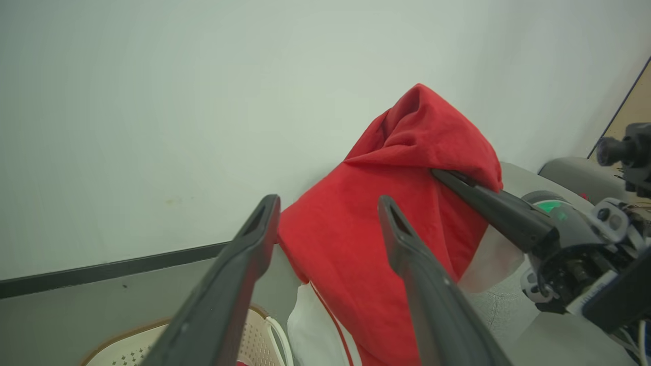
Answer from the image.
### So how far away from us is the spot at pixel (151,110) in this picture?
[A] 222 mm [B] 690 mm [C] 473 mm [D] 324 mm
C

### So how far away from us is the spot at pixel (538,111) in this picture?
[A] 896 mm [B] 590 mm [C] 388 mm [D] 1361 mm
D

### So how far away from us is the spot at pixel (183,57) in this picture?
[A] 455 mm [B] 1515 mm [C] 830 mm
A

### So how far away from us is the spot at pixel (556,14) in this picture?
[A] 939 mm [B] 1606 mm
A

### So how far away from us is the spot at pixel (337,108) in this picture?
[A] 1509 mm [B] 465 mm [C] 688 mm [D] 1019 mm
C

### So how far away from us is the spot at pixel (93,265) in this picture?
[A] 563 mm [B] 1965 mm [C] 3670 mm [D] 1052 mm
A

